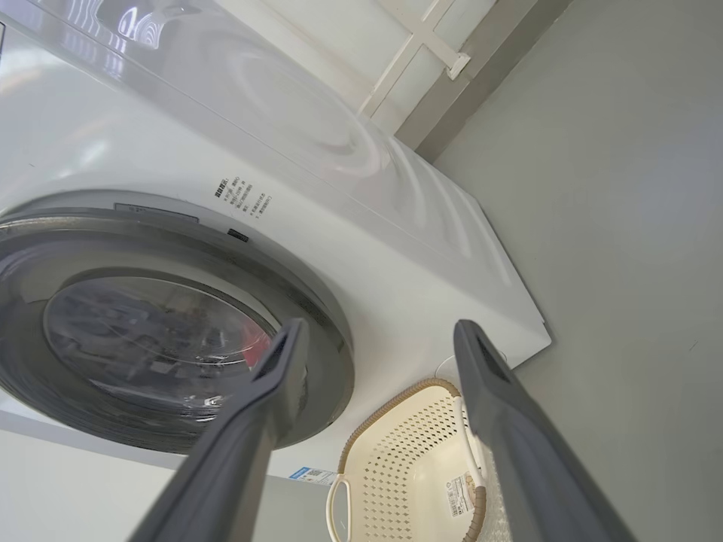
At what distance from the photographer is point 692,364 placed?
40.9cm

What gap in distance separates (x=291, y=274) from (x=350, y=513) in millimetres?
449

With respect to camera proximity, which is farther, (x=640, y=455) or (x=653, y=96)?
(x=653, y=96)

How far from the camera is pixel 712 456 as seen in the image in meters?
0.354

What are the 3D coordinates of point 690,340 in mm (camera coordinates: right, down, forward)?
(396, 83, 422)

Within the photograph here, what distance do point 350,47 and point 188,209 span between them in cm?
107.7

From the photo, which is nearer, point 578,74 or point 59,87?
point 59,87

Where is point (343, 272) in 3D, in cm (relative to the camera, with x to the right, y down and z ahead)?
(-2.2, 0.3, 43.5)

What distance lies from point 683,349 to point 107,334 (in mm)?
758

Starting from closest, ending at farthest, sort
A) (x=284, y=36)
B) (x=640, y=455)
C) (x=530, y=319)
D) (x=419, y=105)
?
(x=640, y=455) → (x=530, y=319) → (x=284, y=36) → (x=419, y=105)

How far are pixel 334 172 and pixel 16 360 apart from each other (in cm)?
47.3

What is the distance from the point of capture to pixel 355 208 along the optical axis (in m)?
0.426

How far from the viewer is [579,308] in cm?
56.8

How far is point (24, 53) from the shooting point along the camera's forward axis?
0.289 metres

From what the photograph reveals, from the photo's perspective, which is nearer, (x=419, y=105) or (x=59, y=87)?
(x=59, y=87)

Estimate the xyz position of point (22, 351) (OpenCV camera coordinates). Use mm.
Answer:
(-435, 102, 461)

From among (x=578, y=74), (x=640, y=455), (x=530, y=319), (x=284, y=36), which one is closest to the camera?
(x=640, y=455)

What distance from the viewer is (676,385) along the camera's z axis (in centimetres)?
41.3

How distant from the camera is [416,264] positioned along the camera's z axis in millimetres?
436

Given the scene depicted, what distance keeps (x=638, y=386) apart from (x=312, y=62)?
1.244 meters

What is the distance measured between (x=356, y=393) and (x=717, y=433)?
45.4 centimetres

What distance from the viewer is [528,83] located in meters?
0.987

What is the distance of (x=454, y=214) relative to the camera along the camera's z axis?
686mm
